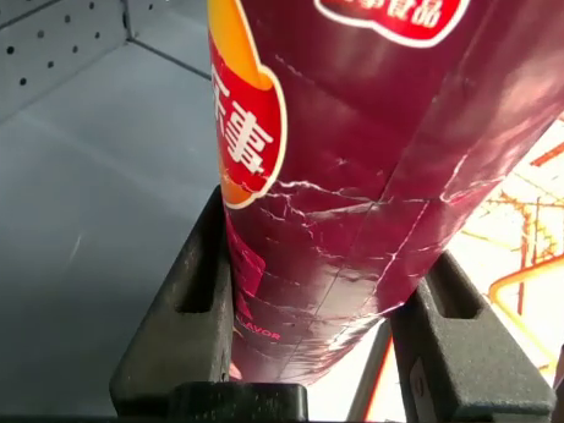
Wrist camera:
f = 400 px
- the point at (337,168) distance to camera: 5.5 cm
- the point at (4,353) compared to the point at (5,76), nearer: the point at (4,353)
- sensor-to-point at (144,56) distance: 33.7 cm
- straight-line distance the point at (5,76) to the point at (114,331): 18.4 cm
- the point at (80,400) distance from lens: 18.4 cm
- range to the point at (114,331): 20.5 cm
